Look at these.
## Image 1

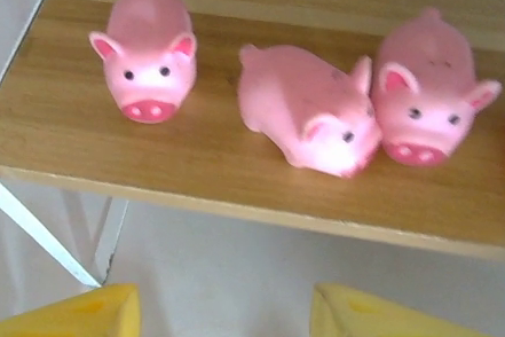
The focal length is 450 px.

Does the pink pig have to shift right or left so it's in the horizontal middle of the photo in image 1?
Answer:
Right
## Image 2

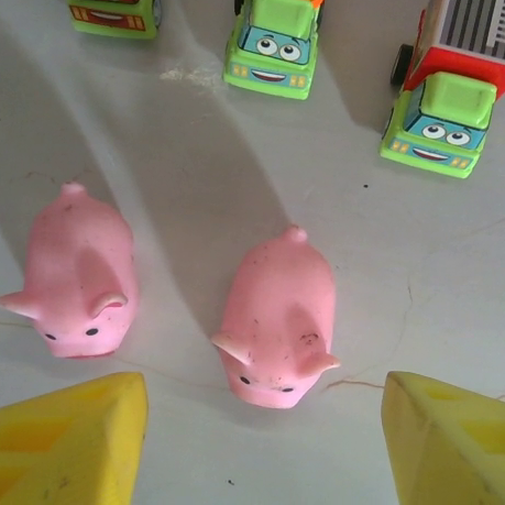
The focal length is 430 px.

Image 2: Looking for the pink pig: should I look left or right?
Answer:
Left
